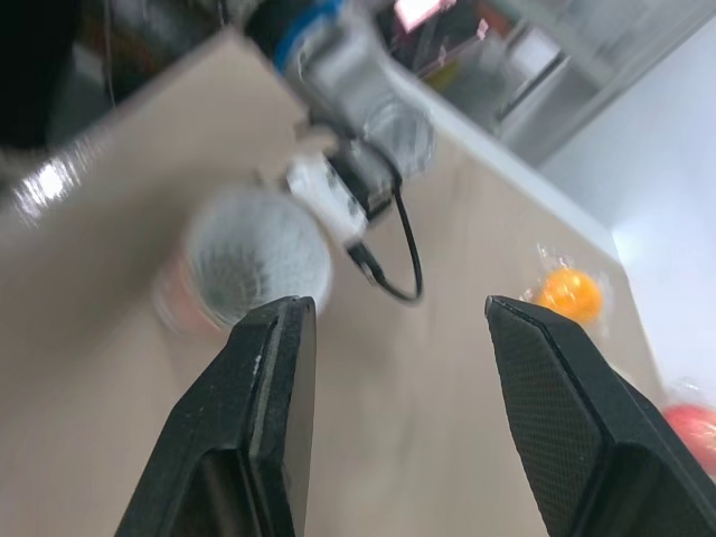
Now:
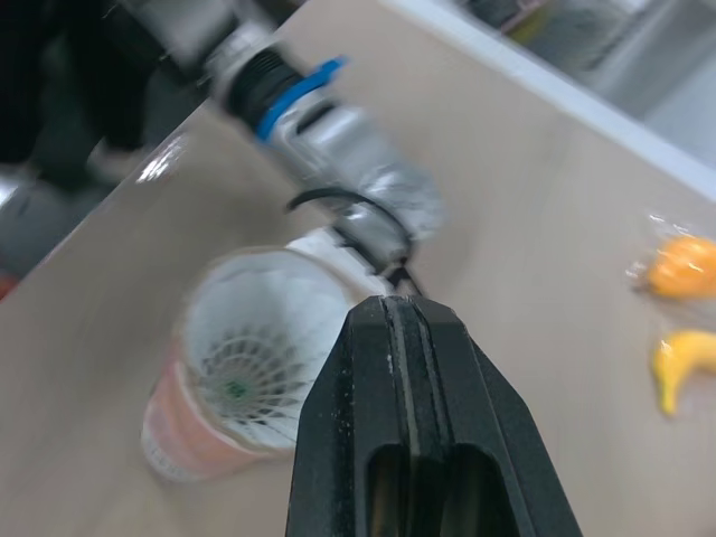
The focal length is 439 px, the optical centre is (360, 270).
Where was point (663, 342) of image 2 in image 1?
hidden
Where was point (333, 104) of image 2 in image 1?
moved
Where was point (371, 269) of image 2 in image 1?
moved
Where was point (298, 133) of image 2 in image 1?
moved
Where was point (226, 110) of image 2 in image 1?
moved
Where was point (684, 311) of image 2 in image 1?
hidden
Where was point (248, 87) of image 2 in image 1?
moved
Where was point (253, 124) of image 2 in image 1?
moved
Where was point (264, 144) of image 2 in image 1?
moved
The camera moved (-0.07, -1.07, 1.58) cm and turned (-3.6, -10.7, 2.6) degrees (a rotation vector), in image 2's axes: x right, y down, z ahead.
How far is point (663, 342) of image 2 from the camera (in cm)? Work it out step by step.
Match in image 1: hidden, so can't triangulate
Estimated depth ≈ 43.5 cm
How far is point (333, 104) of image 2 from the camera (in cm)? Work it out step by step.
Match in image 1: it moved, so can't triangulate
Estimated depth ≈ 25.2 cm
